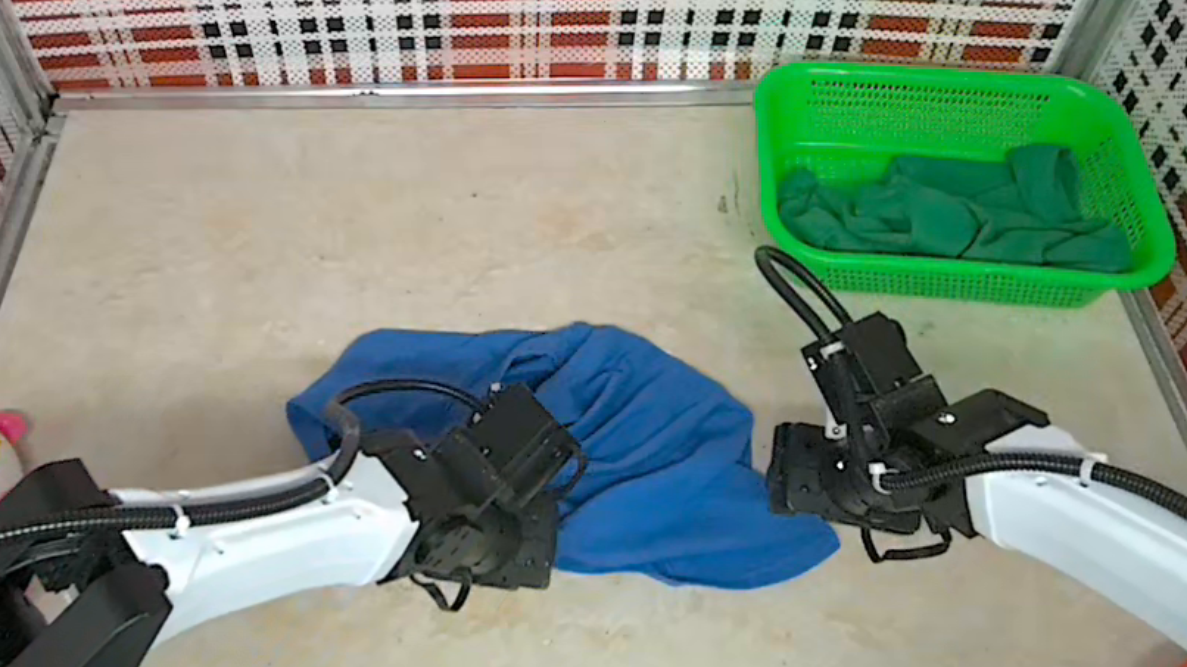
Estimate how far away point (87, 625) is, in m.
0.44
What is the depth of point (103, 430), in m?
0.95
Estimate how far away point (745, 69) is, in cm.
127.6
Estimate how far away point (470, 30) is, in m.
1.24
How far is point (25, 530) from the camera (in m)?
0.45
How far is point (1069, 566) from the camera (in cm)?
56.1
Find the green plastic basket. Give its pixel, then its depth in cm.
(985, 187), 112.0 cm
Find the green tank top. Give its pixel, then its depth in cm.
(1022, 208), 110.9 cm
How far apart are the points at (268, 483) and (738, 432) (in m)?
0.52
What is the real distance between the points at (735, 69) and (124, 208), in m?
0.71
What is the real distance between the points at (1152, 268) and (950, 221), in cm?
17.3
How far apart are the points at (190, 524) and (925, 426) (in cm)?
42.5
